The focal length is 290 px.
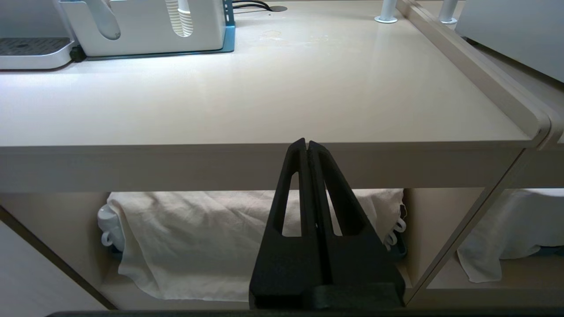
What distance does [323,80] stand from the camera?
49.7 cm

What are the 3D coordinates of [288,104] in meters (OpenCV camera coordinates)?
(0.009, -0.089, 0.443)

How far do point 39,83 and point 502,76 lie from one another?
0.780 m

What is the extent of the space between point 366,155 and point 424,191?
346 mm

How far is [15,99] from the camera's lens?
0.464 meters

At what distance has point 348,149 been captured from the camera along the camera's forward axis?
1.248ft

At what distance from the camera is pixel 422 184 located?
435 mm

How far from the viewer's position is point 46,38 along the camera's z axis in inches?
23.04

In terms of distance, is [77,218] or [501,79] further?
[77,218]

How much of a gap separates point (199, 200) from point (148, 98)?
0.321 m

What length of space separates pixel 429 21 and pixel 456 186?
0.413 metres

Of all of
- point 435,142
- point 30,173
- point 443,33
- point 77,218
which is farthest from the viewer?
point 77,218

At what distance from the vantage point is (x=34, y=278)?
631 millimetres

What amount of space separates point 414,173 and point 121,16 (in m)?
0.583

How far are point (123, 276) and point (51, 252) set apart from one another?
0.213m

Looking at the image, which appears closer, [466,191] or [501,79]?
[501,79]

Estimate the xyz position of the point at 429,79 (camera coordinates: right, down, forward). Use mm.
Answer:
(256, -144, 497)

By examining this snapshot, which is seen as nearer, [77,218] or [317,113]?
[317,113]

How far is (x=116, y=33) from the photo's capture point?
0.551 m

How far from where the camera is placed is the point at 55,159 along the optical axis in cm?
39.1

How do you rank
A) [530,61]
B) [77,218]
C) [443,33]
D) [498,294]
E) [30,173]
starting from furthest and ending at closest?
[498,294]
[77,218]
[443,33]
[530,61]
[30,173]

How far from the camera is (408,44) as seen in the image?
0.612 metres

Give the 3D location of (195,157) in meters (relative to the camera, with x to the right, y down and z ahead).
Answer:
(-0.118, -0.005, 0.391)
